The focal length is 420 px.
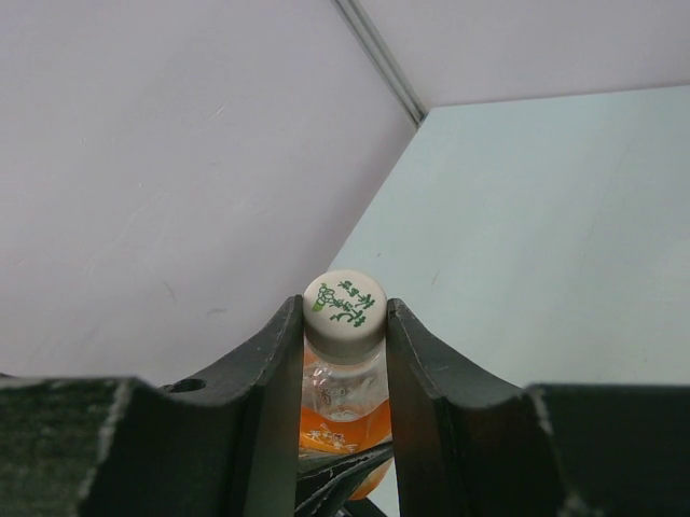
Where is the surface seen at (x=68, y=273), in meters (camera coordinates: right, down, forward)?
(-0.413, 0.018, 0.612)

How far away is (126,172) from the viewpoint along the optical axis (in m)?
0.635

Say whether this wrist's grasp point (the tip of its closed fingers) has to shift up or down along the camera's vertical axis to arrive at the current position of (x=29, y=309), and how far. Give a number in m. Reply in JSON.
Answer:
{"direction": "down", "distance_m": 0.052}

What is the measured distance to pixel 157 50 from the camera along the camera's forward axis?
628 mm

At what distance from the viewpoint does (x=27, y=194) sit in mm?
564

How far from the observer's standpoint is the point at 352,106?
0.868m

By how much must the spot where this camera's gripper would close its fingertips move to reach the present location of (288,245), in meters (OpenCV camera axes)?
(-0.121, -0.049, 0.691)

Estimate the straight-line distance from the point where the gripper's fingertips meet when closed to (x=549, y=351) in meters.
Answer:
0.427

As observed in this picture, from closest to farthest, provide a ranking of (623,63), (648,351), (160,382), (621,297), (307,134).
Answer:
(648,351)
(621,297)
(623,63)
(160,382)
(307,134)

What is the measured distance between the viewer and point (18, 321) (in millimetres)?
586

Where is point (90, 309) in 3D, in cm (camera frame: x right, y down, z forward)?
(-39.8, 7.5, 64.0)

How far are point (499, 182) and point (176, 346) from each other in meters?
0.618

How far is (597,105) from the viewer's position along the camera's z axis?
65.2 cm

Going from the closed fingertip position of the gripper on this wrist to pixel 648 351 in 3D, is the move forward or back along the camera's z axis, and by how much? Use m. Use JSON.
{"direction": "forward", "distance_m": 0.284}

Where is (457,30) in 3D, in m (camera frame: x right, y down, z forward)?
(0.187, -0.401, 0.726)

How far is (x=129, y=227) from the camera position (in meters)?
0.653

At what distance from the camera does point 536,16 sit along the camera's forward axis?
63.0cm

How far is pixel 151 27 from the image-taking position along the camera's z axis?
0.617m

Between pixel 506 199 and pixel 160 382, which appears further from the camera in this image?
pixel 160 382

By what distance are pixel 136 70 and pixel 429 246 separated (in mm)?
523

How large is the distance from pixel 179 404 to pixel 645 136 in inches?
27.89

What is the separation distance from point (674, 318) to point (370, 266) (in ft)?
1.469

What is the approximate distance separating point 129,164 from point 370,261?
42.1 centimetres

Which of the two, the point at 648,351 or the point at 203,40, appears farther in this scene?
the point at 203,40

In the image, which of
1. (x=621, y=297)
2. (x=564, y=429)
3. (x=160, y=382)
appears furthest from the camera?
(x=160, y=382)

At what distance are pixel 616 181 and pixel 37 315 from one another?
82.9 cm

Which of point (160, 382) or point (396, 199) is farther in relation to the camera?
point (396, 199)
